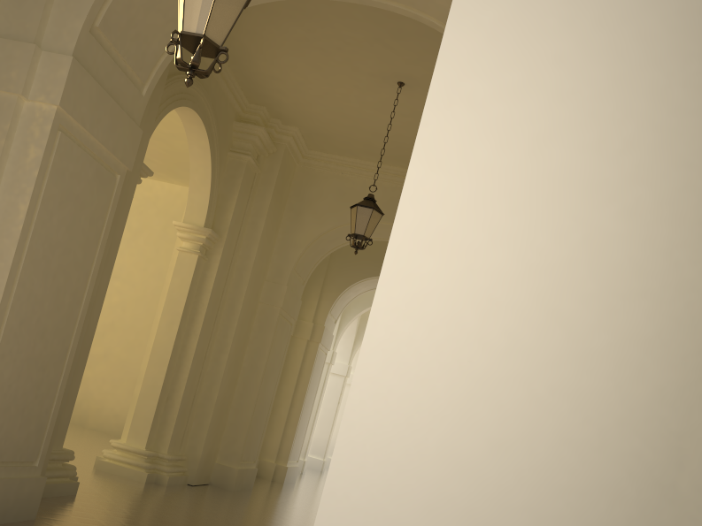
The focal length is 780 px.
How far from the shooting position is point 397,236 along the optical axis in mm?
1196

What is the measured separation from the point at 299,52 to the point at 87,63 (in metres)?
5.01

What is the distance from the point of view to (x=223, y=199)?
13.5 m

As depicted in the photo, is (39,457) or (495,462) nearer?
(495,462)

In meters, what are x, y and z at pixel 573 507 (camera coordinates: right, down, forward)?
(0.31, 0.34, 1.07)

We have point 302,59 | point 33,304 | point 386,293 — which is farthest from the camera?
point 302,59

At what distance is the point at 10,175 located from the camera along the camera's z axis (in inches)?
253

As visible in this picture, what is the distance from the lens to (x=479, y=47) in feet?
4.12

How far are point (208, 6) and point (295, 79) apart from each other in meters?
7.86

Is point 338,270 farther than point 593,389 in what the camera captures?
Yes

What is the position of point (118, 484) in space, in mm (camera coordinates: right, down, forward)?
(-3401, 3215, 10863)

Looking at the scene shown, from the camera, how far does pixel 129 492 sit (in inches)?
409

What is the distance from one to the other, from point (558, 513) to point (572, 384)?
183 millimetres

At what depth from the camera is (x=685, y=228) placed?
3.76 feet

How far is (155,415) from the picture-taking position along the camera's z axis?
12361 millimetres

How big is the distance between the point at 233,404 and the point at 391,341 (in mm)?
13615

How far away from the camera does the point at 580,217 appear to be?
3.84 feet

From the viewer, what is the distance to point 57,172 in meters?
6.69

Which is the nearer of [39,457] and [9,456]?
[9,456]

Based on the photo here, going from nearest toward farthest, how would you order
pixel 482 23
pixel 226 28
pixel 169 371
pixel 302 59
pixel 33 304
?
pixel 482 23 < pixel 226 28 < pixel 33 304 < pixel 302 59 < pixel 169 371

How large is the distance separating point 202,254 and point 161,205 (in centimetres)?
804

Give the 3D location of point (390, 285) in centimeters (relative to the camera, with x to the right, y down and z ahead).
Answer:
(6, 4, 118)

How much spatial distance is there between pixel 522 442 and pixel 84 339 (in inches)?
345
